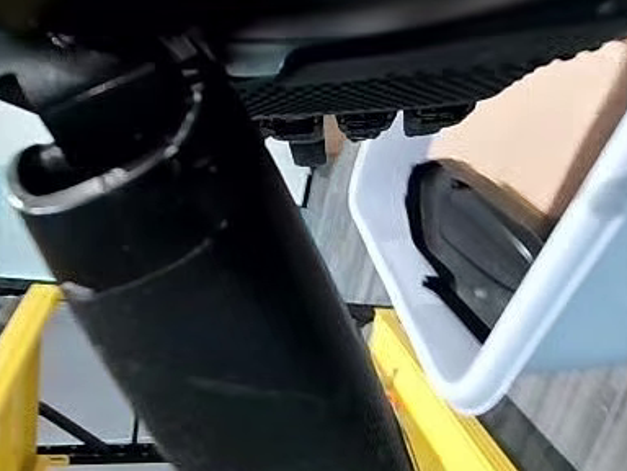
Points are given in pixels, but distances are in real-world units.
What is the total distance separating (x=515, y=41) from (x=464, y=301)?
20.66 inches

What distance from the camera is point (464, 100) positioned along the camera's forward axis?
0.281 feet

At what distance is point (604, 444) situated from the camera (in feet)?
2.611

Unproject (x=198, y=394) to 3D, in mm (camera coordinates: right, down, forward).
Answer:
(-16, 23, 69)

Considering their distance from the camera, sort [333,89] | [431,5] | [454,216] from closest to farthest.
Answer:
[431,5]
[333,89]
[454,216]

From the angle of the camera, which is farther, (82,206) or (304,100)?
(304,100)

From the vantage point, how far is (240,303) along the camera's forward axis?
0.065 metres

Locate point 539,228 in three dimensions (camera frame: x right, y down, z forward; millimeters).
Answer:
(219, -7, 466)

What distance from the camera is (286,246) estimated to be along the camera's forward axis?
0.068 meters

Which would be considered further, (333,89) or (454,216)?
(454,216)

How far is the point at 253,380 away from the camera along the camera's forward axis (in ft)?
0.226

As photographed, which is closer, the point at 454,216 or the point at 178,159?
the point at 178,159

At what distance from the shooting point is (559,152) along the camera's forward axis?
1.474ft

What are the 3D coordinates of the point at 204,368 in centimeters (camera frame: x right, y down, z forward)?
(-1.5, 1.9, 6.8)

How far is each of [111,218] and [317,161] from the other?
86mm

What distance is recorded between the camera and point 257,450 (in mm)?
74

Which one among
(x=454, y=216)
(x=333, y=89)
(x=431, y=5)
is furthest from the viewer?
(x=454, y=216)

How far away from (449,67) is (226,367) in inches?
2.07

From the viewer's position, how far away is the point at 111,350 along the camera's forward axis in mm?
67

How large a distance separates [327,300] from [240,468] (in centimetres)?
2.9

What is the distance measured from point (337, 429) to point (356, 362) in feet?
0.034

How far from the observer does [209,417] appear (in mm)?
71

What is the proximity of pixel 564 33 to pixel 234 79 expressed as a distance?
42 mm
